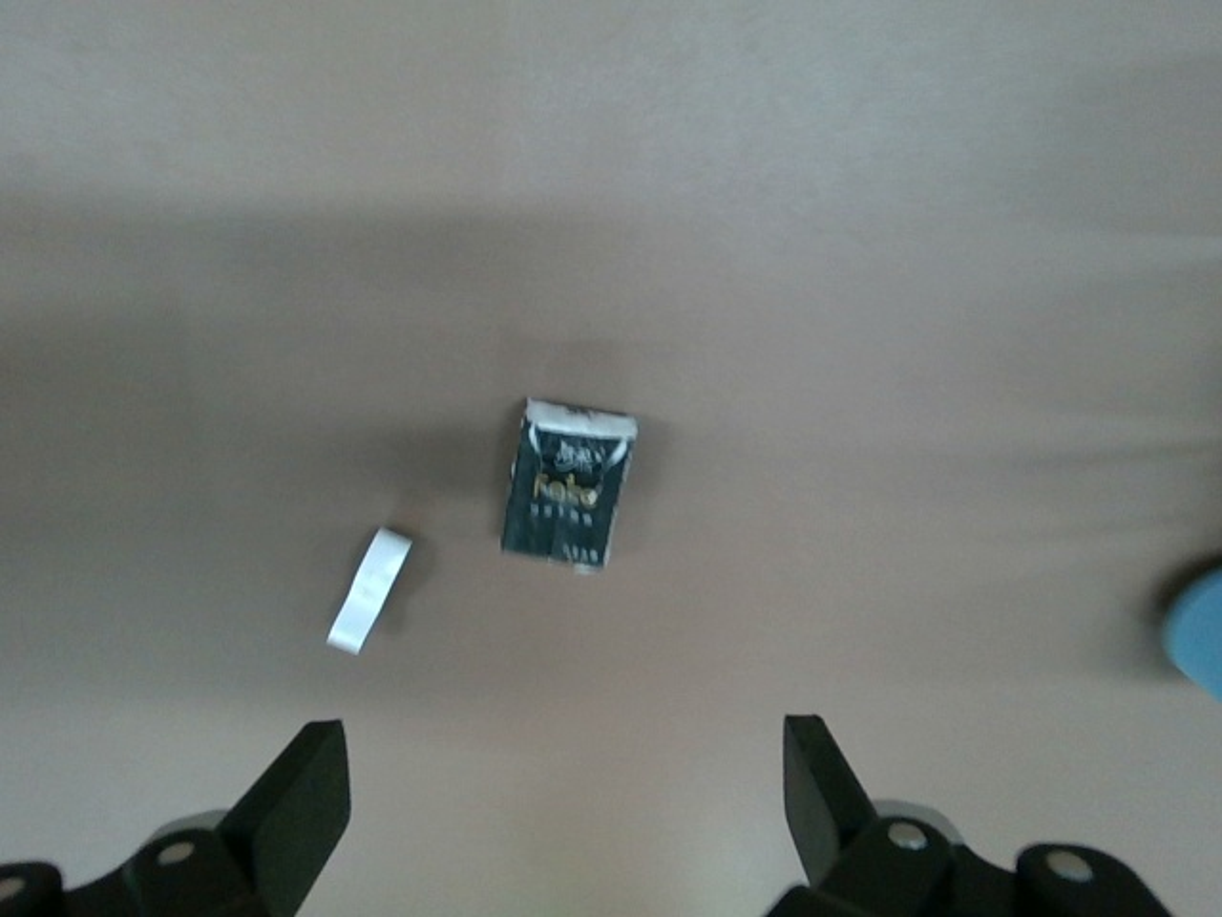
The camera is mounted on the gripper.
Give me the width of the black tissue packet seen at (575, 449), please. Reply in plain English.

The width across the black tissue packet seen at (575, 449) works out to 50mm.

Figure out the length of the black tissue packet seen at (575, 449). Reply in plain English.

The longest visible dimension of the black tissue packet seen at (575, 449) is 74mm.

